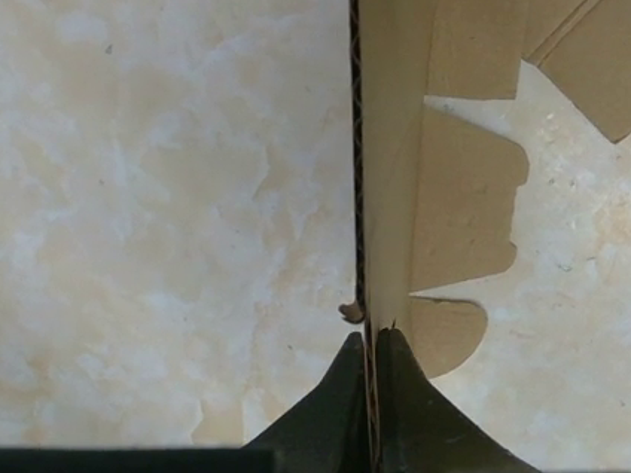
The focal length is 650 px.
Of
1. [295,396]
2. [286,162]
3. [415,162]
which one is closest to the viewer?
[415,162]

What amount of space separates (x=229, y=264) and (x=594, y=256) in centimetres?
17.2

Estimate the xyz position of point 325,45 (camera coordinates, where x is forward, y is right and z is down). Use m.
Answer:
(0.277, 0.005, -0.081)

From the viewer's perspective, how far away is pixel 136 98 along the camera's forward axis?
0.309 meters

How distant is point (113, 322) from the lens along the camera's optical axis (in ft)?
1.165

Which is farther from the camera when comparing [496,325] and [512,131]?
[496,325]

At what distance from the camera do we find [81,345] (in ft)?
1.202

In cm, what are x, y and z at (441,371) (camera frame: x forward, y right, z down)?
(31.0, 6.2, 6.6)

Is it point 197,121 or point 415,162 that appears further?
point 197,121

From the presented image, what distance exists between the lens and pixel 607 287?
0.907 feet

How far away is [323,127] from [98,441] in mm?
235

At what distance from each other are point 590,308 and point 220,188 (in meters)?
0.181

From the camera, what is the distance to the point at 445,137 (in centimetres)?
27.3

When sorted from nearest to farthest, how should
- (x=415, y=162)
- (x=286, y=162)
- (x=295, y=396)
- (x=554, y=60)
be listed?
(x=554, y=60)
(x=415, y=162)
(x=286, y=162)
(x=295, y=396)

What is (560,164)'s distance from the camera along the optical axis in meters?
0.265

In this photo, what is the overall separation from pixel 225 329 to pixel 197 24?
149 millimetres

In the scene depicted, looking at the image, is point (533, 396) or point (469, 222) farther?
point (533, 396)

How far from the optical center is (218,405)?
35.5 centimetres

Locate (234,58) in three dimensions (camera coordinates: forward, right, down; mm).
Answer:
(290, -35, -78)

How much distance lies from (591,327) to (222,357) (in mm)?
187

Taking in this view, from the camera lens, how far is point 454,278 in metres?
0.293

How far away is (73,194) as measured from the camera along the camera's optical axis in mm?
335

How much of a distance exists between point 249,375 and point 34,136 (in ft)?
0.525
